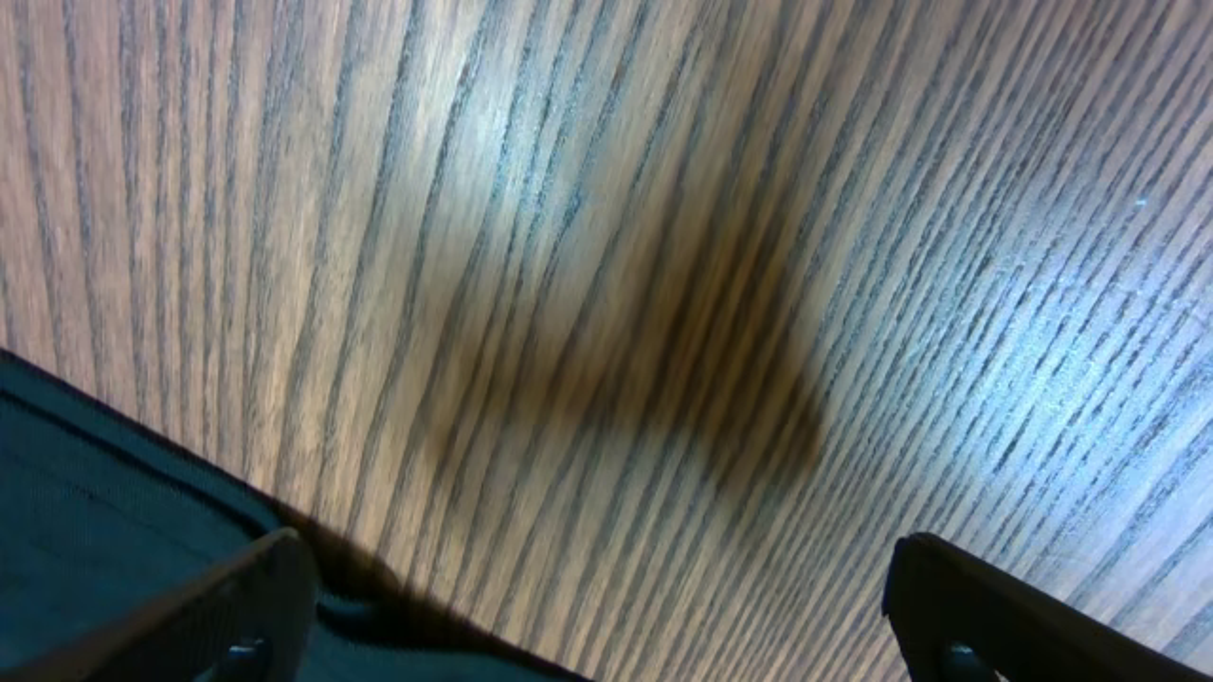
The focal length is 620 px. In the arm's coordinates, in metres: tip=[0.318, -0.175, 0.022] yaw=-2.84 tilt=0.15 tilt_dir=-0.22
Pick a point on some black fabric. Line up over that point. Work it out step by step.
Black fabric: at (124, 514)
Going straight down, the gripper lands at: (620, 461)
Error right in the image ≈ -0.120 m
Error up in the image ≈ -0.026 m
Image right, in the arm's axes = (cos(yaw), sin(yaw)) = (cos(-2.84), sin(-2.84)) = (-0.955, -0.297)
Image up, in the arm's axes = (-sin(yaw), cos(yaw)) = (0.297, -0.955)
Move = error right × image right + error up × image up = -0.120 × (-0.955, -0.297) + (-0.026) × (0.297, -0.955) = (0.107, 0.060) m
Goal = tip + move = (0.318, -0.175) + (0.107, 0.060) = (0.425, -0.115) m
Distance to move = √(0.107² + 0.060²) = 0.123 m
Lined up before the move (within 0.02 m)? 0.123 ≥ 0.02, so no
